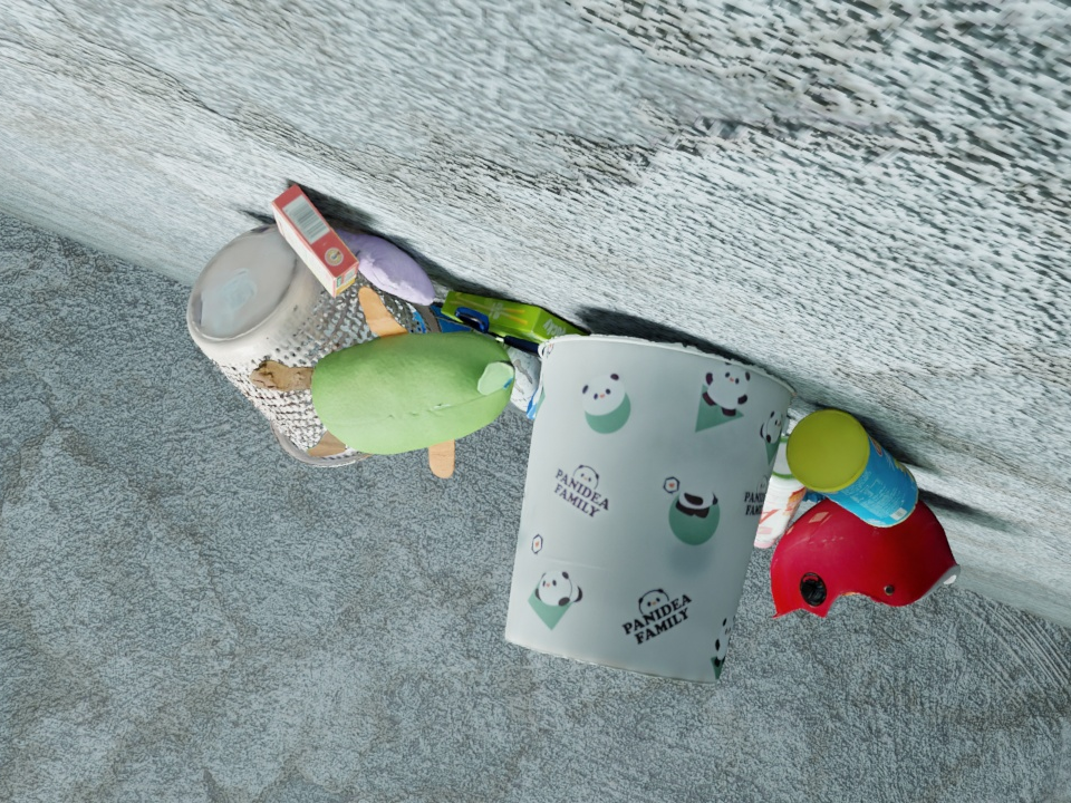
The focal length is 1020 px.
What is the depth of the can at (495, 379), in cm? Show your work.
Edge pixels: (486, 367), (541, 393)
Real size ≈ 6.9 cm
Apparent size = √((541 − 486)² + (393 − 367)²) = 61 px
Distance = focal length × real size / apparent size = 1020 × 6.9 / 61 = 115.4 cm
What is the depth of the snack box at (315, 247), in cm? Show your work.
Edge pixels: (277, 196), (350, 286)
Real size ≈ 9.7 cm
Apparent size = √((350 − 277)² + (286 − 196)²) = 116 px
Distance = focal length × real size / apparent size = 1020 × 9.7 / 116 = 85.3 cm
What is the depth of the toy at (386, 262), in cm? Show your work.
Edge pixels: (337, 233), (435, 299)
Real size ≈ 10.4 cm
Apparent size = √((435 − 337)² + (299 − 233)²) = 118 px
Distance = focal length × real size / apparent size = 1020 × 10.4 / 118 = 89.9 cm
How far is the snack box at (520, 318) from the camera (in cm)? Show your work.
Edge pixels: (439, 306), (585, 333)
Real size ≈ 14.6 cm
Apparent size = √((585 − 439)² + (333 − 306)²) = 148 px
Distance = focal length × real size / apparent size = 1020 × 14.6 / 148 = 100.6 cm
